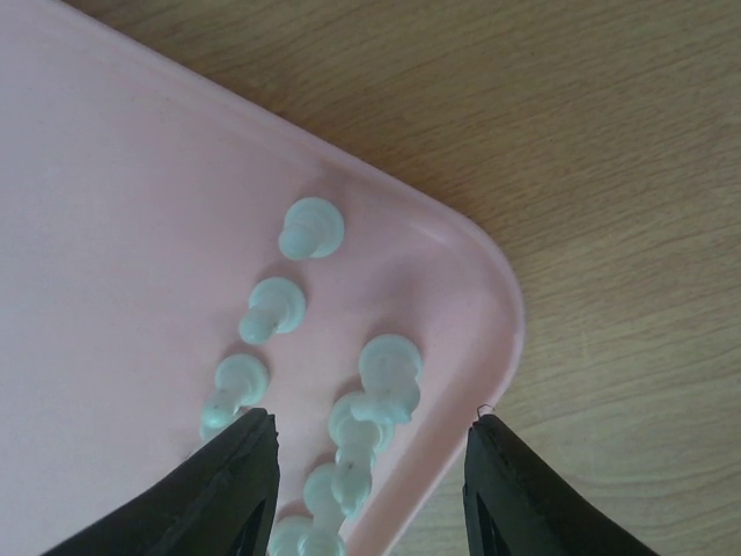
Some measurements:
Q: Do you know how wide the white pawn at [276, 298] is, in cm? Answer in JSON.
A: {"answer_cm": 1.4}
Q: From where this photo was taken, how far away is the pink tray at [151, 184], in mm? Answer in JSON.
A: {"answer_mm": 124}
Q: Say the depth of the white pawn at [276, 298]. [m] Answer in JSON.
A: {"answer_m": 0.121}
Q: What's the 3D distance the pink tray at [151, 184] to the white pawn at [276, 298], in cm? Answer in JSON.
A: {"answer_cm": 4.7}
